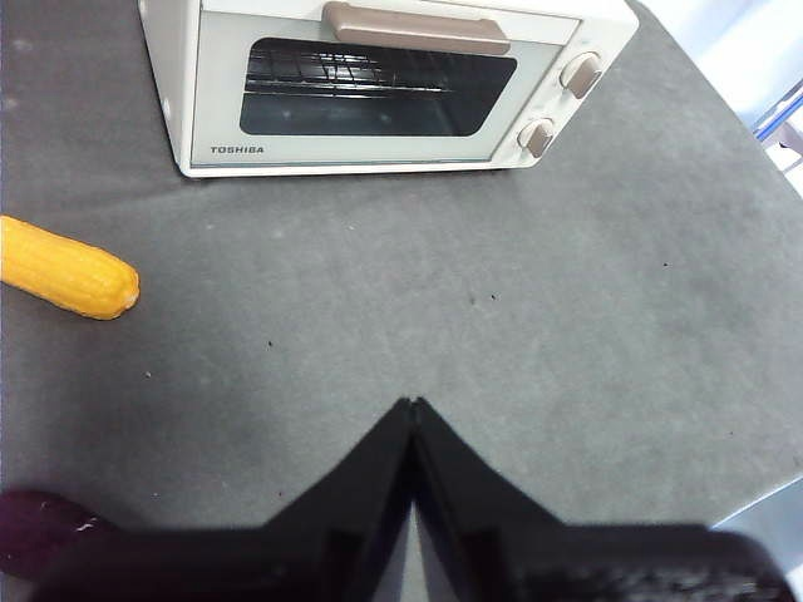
How far is the small ridged yellow-orange vegetable in front of your fingers, counting only the direction they point?
A: 250 millimetres B: 1117 millimetres C: 529 millimetres D: 2359 millimetres
A: 250 millimetres
Which direction and how far sideways to align the fingertips with the small ridged yellow-orange vegetable?
A: 215 millimetres to the right B: 215 millimetres to the left
B: 215 millimetres to the left
